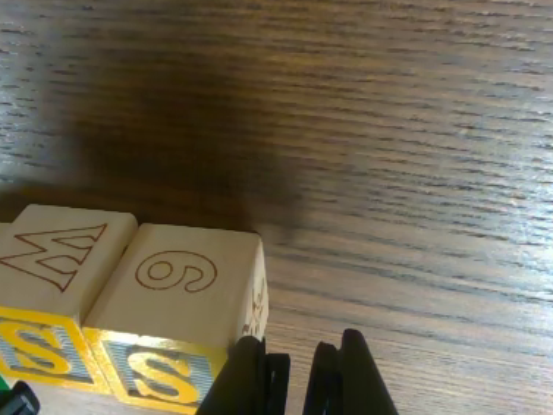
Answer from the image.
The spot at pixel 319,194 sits 10.0 cm from the camera.
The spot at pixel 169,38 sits 8.3 cm from the camera.
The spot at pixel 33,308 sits 9.3 cm from the camera.
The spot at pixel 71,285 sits 9.6 cm from the camera.
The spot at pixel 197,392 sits 10.0 cm from the camera.
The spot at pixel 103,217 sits 11.0 cm from the camera.
